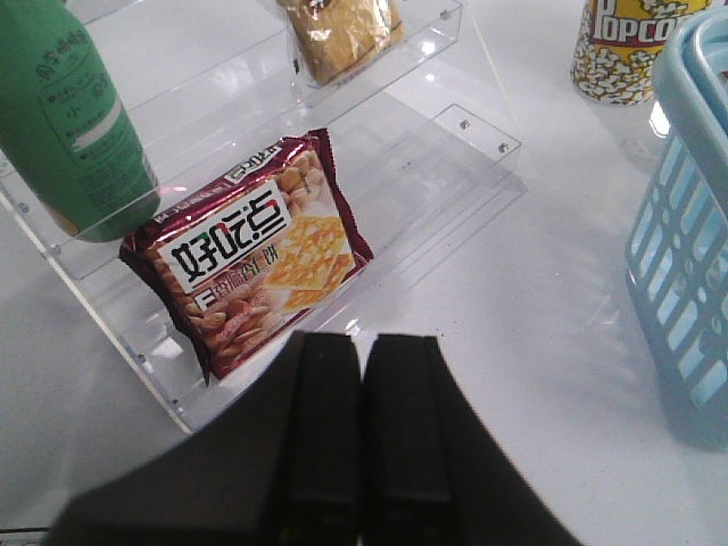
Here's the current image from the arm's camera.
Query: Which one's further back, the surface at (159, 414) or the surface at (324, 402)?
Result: the surface at (159, 414)
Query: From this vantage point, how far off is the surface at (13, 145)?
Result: about 28.3 cm
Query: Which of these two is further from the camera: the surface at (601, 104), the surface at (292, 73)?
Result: the surface at (601, 104)
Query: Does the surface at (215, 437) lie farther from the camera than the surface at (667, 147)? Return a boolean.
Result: false
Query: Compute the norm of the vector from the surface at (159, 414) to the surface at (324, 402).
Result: about 33.5 cm
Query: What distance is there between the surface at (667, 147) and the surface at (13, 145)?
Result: about 36.6 cm
